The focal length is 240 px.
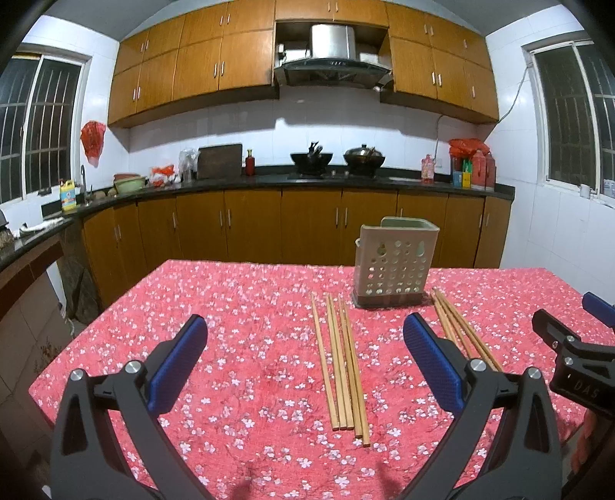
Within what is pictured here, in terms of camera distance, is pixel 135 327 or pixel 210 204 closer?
pixel 135 327

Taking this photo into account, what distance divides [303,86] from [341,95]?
34.2 centimetres

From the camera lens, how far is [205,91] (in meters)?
1.369

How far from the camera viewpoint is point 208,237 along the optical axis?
1.548 metres

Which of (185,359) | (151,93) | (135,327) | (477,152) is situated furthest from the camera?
(477,152)

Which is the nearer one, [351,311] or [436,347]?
[436,347]

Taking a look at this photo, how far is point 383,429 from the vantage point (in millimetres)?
177

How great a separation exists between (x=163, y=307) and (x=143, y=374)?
372 millimetres

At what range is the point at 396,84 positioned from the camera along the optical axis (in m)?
1.362

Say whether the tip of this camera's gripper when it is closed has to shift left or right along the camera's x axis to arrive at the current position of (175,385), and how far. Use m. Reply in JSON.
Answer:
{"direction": "left", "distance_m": 0.051}

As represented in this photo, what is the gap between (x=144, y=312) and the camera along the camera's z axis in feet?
1.121

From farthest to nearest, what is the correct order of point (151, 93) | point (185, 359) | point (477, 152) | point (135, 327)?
point (477, 152), point (151, 93), point (135, 327), point (185, 359)

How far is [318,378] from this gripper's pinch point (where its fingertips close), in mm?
167

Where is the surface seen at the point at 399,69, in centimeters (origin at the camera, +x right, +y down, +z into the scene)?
(71.0, -139.2, 131.2)

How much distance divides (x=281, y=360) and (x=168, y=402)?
0.756 ft

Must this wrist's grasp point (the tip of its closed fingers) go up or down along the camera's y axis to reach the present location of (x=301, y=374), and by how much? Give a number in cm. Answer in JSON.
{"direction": "down", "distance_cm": 11.3}

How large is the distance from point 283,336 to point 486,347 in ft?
1.028

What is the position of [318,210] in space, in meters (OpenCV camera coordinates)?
(0.075, -0.255, 1.497)

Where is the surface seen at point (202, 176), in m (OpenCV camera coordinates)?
(-0.916, -0.656, 1.869)

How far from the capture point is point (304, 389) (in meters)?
0.233

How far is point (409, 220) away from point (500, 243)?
6.342 feet

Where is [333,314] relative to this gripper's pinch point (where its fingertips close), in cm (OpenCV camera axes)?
(4.3, 6.8, 23.8)

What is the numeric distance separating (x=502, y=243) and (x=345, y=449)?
223.0cm

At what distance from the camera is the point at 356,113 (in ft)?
5.831

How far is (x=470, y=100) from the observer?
1349 millimetres

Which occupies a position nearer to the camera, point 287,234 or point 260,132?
point 287,234

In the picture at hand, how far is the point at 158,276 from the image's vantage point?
473 millimetres
